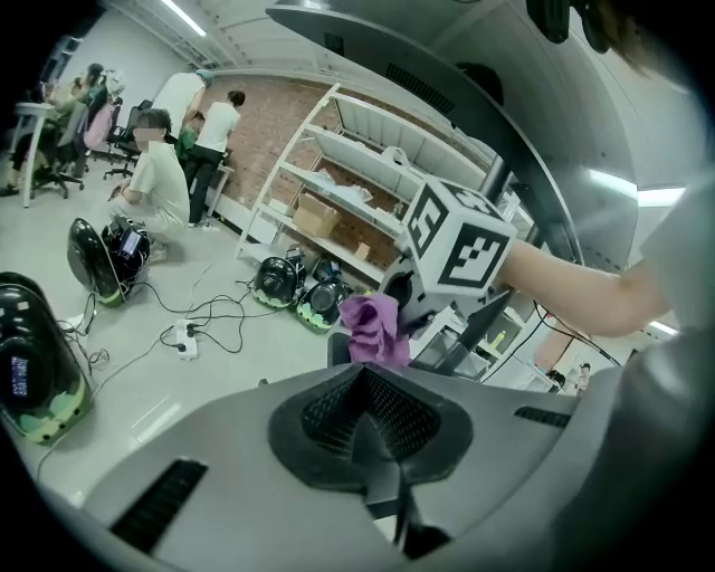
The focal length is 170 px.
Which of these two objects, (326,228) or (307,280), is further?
(307,280)

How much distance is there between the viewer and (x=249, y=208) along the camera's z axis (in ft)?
6.665

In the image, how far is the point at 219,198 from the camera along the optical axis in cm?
198.5

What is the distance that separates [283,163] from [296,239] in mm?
963

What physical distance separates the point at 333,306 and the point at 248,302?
632 mm

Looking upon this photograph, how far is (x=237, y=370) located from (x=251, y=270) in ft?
3.641

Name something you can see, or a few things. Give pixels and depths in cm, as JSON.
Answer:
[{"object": "cloth", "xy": [374, 327], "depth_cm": 19.0}]

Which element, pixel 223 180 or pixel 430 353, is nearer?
pixel 430 353

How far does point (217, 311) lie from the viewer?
84.2 centimetres

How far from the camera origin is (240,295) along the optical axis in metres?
1.100

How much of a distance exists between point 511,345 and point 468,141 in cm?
249.7

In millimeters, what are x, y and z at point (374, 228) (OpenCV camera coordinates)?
(177, -627, 1954)

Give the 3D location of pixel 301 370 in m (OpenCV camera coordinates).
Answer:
(-0.338, 0.515, 0.873)

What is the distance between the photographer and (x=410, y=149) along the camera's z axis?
145.8 cm

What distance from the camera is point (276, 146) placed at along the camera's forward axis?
1.832 m

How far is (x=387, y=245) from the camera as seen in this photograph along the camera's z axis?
78.36 inches

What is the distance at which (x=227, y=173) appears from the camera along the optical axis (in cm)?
177.0

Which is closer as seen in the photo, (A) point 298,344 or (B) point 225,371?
(B) point 225,371
